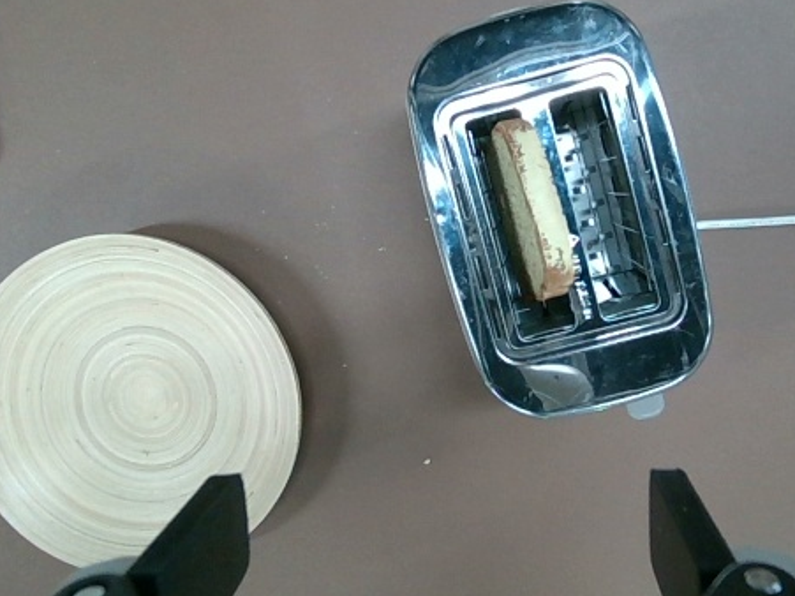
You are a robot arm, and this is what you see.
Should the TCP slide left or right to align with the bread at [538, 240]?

right

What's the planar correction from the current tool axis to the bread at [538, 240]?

right 3.7 cm, then up 3.2 cm

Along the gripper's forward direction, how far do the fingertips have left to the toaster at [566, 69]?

around 25.4 cm

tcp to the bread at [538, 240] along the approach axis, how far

around 22.1 cm

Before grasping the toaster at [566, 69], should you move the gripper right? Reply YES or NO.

YES

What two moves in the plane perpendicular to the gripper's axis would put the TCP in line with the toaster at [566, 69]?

right 5.6 cm, then up 12.9 cm

